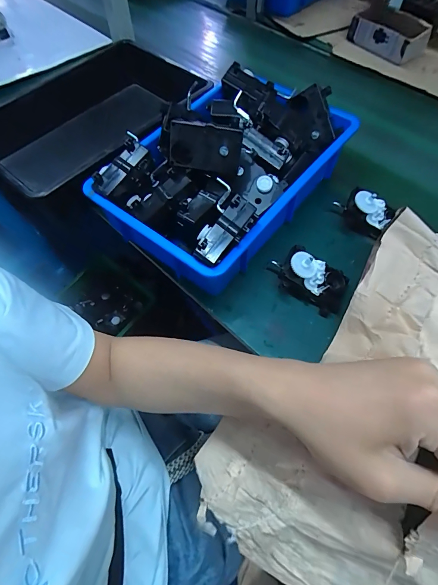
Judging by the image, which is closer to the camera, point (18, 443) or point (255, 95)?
point (18, 443)

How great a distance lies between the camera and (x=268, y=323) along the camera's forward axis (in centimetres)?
50.7

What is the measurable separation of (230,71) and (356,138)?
0.30 m

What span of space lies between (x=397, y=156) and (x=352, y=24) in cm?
54.7

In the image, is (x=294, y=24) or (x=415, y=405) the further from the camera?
(x=294, y=24)

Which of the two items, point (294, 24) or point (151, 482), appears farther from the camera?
point (294, 24)

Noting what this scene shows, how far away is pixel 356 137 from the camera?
2.362ft

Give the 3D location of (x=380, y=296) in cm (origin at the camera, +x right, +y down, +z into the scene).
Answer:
(20.9, 0.5, 43.6)

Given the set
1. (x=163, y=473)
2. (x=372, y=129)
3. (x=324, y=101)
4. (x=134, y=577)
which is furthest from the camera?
(x=372, y=129)

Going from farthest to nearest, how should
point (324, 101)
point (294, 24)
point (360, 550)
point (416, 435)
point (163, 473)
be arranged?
1. point (294, 24)
2. point (324, 101)
3. point (163, 473)
4. point (360, 550)
5. point (416, 435)

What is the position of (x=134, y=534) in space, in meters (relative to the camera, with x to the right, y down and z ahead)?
(-0.101, 0.290, 0.403)

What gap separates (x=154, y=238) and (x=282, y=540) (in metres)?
0.38

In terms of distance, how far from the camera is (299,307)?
51.3 cm

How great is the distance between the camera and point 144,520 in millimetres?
413

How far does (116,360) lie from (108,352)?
1.8cm

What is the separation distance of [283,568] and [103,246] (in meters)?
1.10

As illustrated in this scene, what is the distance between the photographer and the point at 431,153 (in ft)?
2.28

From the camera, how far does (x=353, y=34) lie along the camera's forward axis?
0.96 meters

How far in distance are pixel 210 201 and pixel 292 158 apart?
0.20m

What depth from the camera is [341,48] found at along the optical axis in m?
0.92

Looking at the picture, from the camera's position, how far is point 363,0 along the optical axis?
983 millimetres

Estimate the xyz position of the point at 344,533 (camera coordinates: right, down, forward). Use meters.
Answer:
(0.094, 0.180, 0.251)

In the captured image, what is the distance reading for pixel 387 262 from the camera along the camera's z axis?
43.9cm
